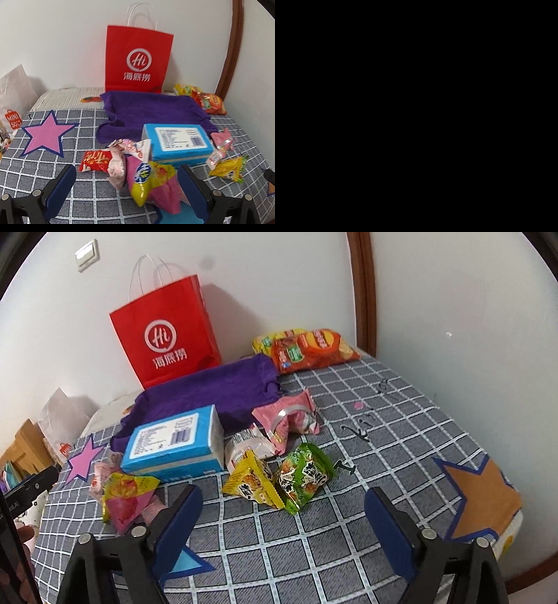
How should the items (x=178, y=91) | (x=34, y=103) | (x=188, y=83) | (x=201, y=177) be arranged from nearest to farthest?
(x=201, y=177) < (x=34, y=103) < (x=178, y=91) < (x=188, y=83)

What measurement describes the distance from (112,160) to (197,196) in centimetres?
16.5

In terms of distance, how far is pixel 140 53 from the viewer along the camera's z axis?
1.352 feet

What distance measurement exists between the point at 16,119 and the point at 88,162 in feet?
1.456

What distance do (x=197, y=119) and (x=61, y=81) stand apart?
59.2 centimetres

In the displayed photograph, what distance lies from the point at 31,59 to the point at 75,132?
1.436 ft

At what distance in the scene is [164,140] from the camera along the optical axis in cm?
24.7

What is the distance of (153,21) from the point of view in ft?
1.493

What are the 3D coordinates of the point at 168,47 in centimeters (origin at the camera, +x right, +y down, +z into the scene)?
(11.3, -23.6, 41.8)

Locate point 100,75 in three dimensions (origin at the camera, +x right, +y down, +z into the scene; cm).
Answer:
(-16.1, -16.5, 54.0)

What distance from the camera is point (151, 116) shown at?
414mm

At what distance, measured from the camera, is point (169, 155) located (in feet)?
0.742

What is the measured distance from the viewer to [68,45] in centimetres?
42.7

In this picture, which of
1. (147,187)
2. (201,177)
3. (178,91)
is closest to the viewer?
(147,187)

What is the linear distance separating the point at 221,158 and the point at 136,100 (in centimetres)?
34.1

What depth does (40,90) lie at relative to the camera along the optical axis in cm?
48.2

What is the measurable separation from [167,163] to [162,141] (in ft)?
0.148

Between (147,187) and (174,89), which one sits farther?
(174,89)

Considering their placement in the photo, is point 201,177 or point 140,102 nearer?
point 201,177

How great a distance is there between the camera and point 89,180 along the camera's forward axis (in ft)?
0.667

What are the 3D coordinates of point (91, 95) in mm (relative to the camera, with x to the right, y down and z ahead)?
(-183, -71, 491)

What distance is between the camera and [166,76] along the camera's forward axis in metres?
0.621

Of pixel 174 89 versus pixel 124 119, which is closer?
pixel 124 119
